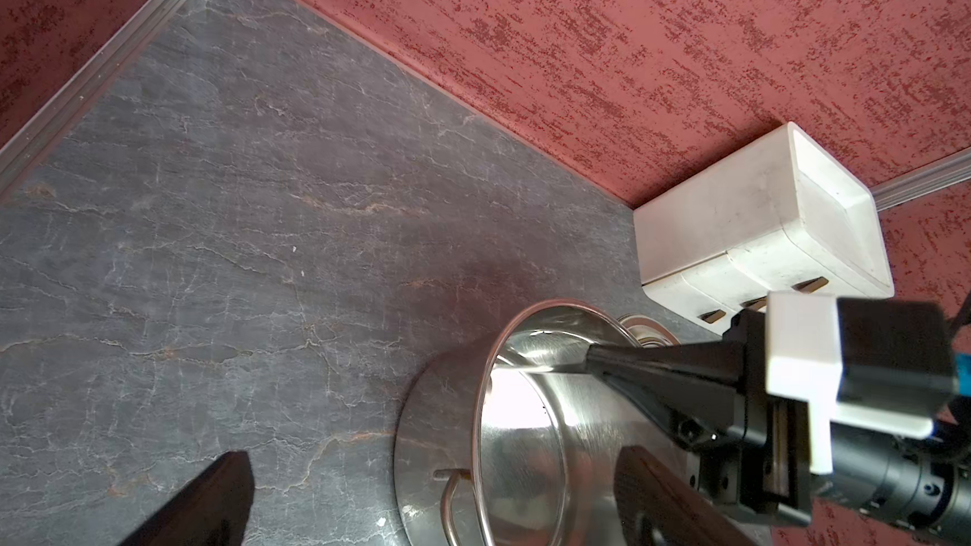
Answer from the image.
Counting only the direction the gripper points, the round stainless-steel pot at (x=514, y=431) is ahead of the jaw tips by 270 mm.
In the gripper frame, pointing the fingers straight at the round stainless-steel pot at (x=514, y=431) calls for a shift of 103 mm right and 318 mm down.
